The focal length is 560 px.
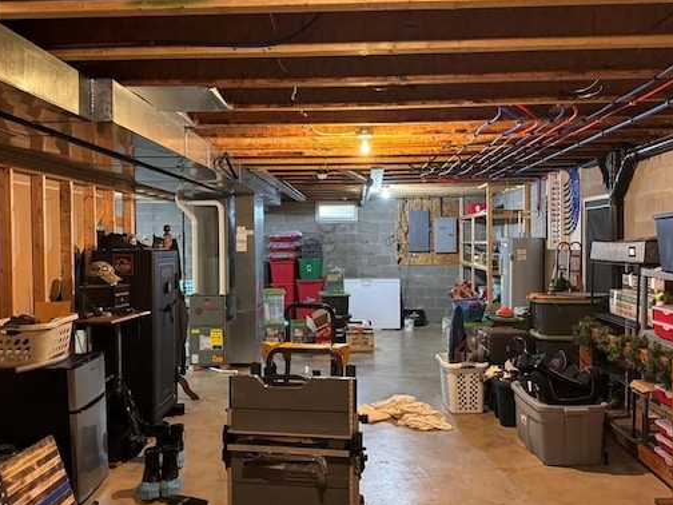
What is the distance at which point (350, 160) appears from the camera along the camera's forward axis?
5.30 metres

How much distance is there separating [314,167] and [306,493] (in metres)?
3.81

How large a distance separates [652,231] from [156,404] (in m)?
4.06

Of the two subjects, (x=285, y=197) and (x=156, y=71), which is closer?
(x=156, y=71)

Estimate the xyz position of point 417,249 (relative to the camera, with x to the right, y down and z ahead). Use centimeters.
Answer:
(140, -6, 968)

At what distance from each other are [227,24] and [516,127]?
2178mm

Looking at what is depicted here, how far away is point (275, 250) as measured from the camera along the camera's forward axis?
8871 millimetres

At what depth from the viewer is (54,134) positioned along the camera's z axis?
2741 millimetres

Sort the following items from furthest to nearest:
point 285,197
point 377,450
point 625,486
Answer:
point 285,197 > point 377,450 > point 625,486

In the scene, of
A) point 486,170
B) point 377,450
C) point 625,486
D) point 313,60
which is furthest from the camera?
point 486,170

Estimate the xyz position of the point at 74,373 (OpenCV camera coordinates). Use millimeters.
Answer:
(-1435, 661, 3056)

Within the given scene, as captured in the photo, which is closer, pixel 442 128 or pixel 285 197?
pixel 442 128

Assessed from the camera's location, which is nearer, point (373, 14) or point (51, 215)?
point (373, 14)

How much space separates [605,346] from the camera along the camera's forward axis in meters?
3.98

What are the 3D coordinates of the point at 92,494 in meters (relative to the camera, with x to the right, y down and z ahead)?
(-1.41, 1.40, 3.22)

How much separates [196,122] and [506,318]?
3253mm

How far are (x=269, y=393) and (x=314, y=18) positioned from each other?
1605 millimetres

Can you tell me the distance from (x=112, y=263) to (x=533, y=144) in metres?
3.41

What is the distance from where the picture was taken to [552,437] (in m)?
3.57

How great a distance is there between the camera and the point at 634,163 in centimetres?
457

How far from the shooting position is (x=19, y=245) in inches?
143

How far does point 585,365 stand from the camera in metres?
4.42

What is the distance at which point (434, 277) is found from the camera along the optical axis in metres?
9.71
